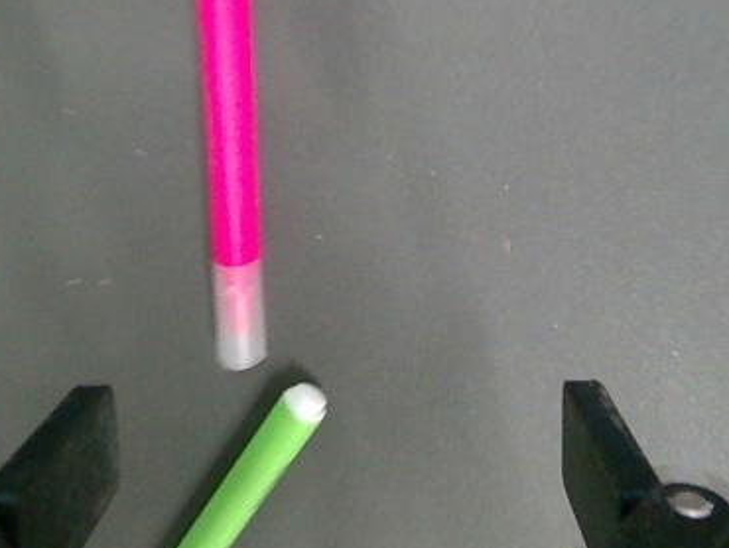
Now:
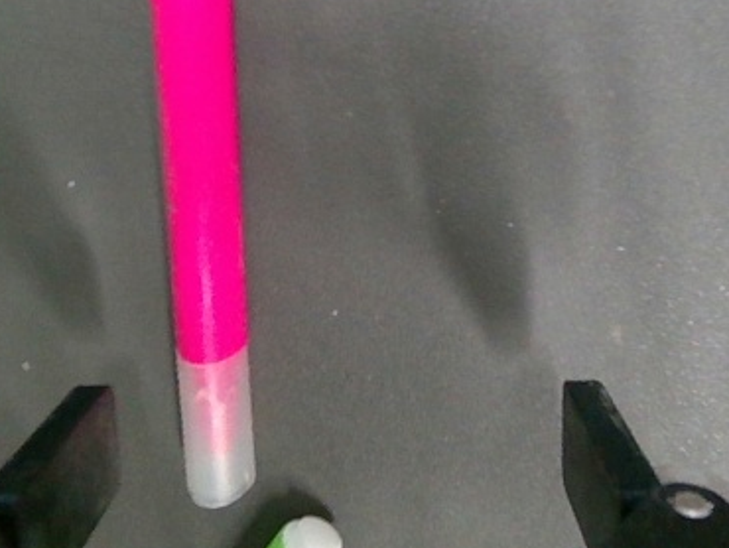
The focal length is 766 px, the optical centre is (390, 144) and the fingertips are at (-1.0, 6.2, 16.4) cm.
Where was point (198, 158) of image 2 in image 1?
[230, 130]
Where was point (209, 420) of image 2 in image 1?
[235, 308]
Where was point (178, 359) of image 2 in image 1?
[212, 265]
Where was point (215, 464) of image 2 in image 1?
[238, 339]
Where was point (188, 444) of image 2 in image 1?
[217, 325]
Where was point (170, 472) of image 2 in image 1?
[204, 344]
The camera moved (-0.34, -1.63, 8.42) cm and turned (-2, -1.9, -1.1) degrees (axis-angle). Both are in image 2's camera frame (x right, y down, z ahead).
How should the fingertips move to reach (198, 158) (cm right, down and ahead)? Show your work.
Match in image 1: (230, 130)
Lens distortion: small
With the camera's turn undone = (230, 130) rotated by (2, 1.9, 1.1) degrees = (257, 101)
Parallax in x = 257 - 198 = 59 px
Pixels from centre = 257 - 390 = -133 px
Depth = (focal length × move right - pixels from centre × move ahead) / parallax = (766 × (-0.34) - (-133) × 8.42) / 59 = (-260.44 - (-1119.86)) / 59 = 859.42 / 59 = 14.6 cm
Right of the camera = (x - centre x) × depth / focal length = (198 - 390) × 14.6 / 766 = -3.7 cm
Down from the camera = (y - centre y) × depth / focal length = (158 - 144) × 14.6 / 766 = 0.3 cm
From the fingertips = (right, down, depth) - fingertips = (-3.7, 0.3, 14.6) - (-1.0, 6.2, 16.4) = (-2.7, -5.9, -1.8) cm
Between the fingers? no
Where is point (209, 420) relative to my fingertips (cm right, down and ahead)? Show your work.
Match in image 1: (235, 308)
Lens distortion: small
With the camera's turn undone = (235, 308) rotated by (2, 1.9, 1.1) degrees = (259, 277)
Parallax in y = 277 - 420 = -143 px
Pixels from centre = 277 - 144 = 133 px
Depth = (focal length × move down - pixels from centre × move ahead) / parallax = (766 × (-1.63) - 133 × 8.42) / (-143) = (-1248.58 - 1119.86) / (-143) = -2368.44 / (-143) = 16.6 cm
Right of the camera = (x - centre x) × depth / focal length = (209 - 390) × 16.6 / 766 = -3.9 cm
Down from the camera = (y - centre y) × depth / focal length = (420 - 144) × 16.6 / 766 = 6.0 cm
From the fingertips = (right, down, depth) - fingertips = (-3.9, 6.0, 16.6) - (-1.0, 6.2, 16.4) = (-2.9, -0.2, 0.2) cm
Between the fingers? maybe
